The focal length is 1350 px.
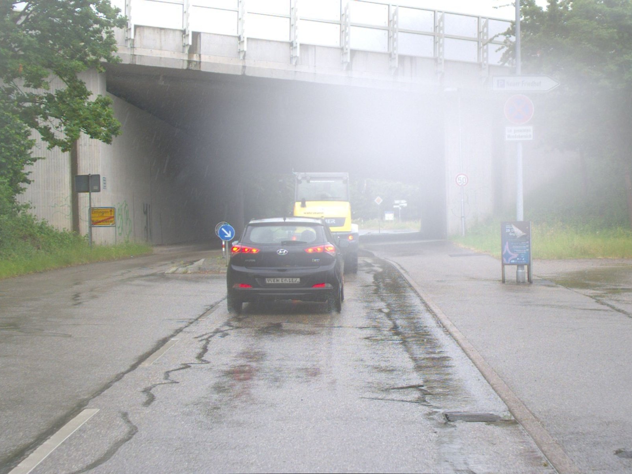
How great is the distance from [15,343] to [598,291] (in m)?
12.6

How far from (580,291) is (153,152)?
1571 inches

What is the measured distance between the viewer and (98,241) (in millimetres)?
50599

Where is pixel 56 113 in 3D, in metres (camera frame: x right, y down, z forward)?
(-8.28, -3.92, 43.19)

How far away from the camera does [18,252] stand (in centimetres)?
3693

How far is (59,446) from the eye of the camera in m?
8.71

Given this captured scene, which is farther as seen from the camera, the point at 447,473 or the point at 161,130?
the point at 161,130

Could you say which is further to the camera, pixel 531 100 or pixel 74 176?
pixel 74 176

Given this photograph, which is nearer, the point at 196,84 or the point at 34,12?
the point at 34,12

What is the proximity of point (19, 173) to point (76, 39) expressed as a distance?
5.85m

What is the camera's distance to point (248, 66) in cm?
5607

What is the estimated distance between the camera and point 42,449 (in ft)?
28.4

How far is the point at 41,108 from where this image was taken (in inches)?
1705

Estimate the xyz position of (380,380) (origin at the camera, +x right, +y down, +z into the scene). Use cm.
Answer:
(59, 131, 1237)

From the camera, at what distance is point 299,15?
57355mm

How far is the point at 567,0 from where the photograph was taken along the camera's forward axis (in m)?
56.3

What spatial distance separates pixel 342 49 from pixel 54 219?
14561 millimetres

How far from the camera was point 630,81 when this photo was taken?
49274 millimetres

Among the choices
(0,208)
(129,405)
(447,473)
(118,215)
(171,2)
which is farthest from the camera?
(171,2)

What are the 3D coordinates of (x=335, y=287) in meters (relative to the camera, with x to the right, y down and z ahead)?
(0.29, 0.72, 19.44)

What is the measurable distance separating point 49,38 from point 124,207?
9665 millimetres

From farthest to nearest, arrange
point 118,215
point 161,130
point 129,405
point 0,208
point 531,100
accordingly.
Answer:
point 161,130, point 118,215, point 0,208, point 531,100, point 129,405

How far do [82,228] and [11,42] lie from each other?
10.6 m
